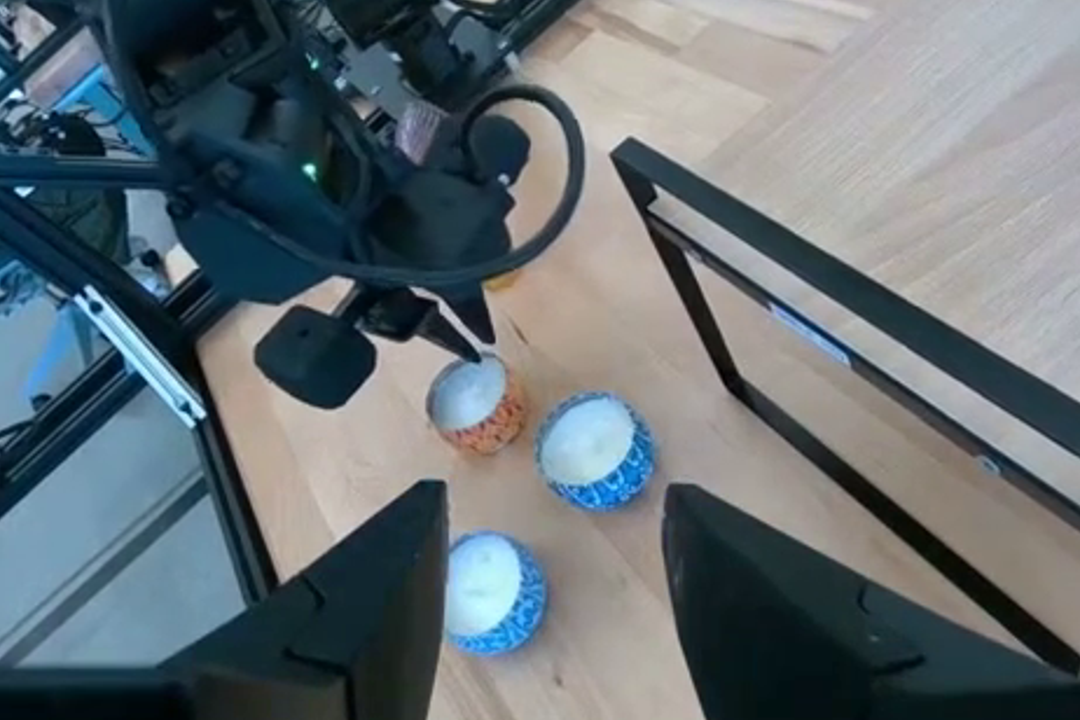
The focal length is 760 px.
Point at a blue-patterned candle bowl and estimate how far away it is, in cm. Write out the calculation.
Pixel: (499, 585)
Opposite edges: (492, 656), (500, 537)
Size in pixels = sqrt((500 - 492)**2 + (656 - 537)**2) = 119 px
Physical size ~ 6.0 cm
Distance = focal length * physical size / size in pixels = 760 * 6.0 / 119 = 38.3 cm
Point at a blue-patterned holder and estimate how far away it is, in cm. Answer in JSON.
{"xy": [606, 494], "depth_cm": 39.7}
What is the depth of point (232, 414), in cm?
64.2
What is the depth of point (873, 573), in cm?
33.9
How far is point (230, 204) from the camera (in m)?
0.293
